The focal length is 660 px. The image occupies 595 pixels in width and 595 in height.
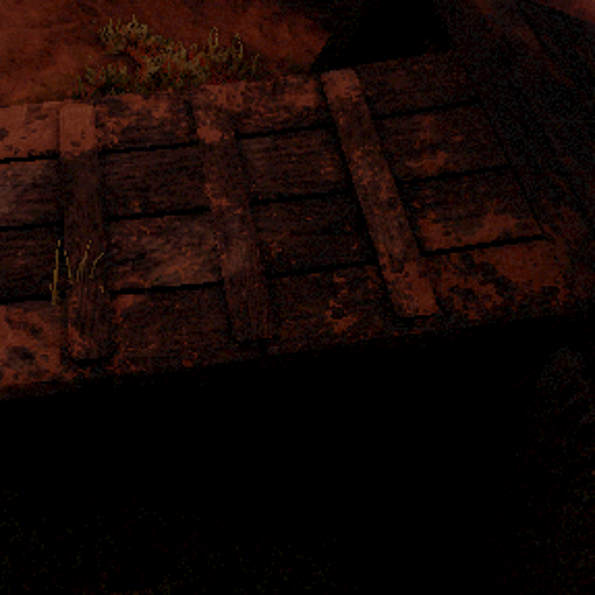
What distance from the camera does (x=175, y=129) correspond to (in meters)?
2.18

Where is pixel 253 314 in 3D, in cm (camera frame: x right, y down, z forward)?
(-13, 5, 180)

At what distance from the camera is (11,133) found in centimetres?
210

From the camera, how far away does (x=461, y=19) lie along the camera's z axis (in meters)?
2.68

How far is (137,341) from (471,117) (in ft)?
4.25

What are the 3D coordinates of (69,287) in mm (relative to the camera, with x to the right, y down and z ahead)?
(-639, -27, 1780)

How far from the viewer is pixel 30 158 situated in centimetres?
206

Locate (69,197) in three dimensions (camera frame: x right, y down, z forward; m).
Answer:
(-0.69, -0.30, 1.96)

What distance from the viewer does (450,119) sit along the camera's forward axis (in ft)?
7.50

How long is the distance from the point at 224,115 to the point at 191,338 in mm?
830

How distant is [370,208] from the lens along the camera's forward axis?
6.65 ft

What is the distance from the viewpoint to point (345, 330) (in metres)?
1.81

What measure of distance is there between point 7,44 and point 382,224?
6.32 feet

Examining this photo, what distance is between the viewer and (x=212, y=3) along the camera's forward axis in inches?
152

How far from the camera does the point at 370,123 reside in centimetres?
222
